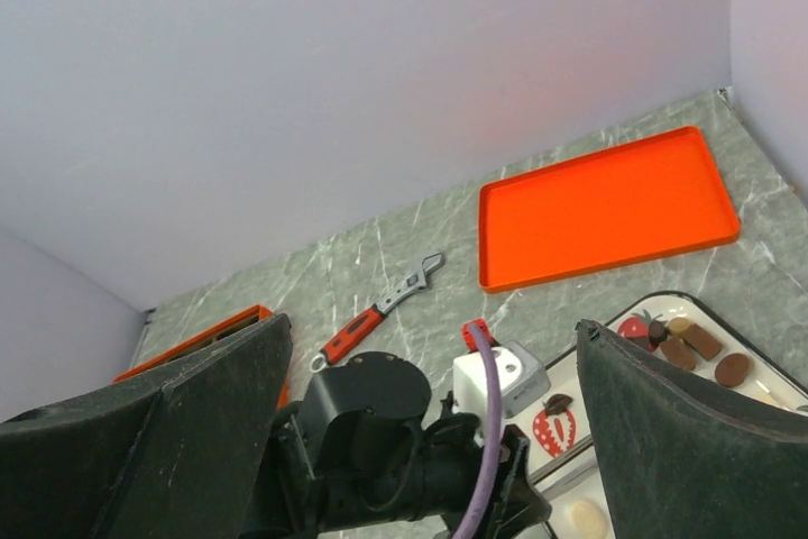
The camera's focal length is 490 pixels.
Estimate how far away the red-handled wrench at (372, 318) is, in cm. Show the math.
Physical size ≈ 25.3 cm
Edges: (315, 372), (442, 255)
Size in pixels = sqrt((442 - 315)^2 + (372 - 255)^2) = 173 px
Distance from the camera = focal length * physical size / size in pixels = 490 * 25.3 / 173 = 71.7 cm
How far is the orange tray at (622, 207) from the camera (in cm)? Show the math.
Physical size ≈ 32.5 cm
Edges: (478, 237), (721, 181)
Size in pixels = sqrt((721 - 478)^2 + (237 - 181)^2) = 249 px
Distance from the camera = focal length * physical size / size in pixels = 490 * 32.5 / 249 = 64.0 cm
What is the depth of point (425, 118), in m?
0.733
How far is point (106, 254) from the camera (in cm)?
91.6
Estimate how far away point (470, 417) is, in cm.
34.7
